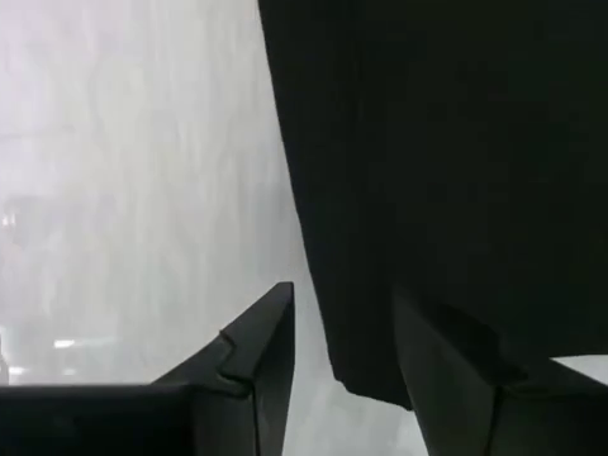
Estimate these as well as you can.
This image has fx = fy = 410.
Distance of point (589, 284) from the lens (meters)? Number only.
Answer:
0.143
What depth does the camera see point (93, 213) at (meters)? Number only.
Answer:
0.169
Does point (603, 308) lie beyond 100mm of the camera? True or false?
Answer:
True.
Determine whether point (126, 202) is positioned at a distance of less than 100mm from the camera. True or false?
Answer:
False.
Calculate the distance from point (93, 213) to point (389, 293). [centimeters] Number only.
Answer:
12.3
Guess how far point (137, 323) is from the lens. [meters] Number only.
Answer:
0.173
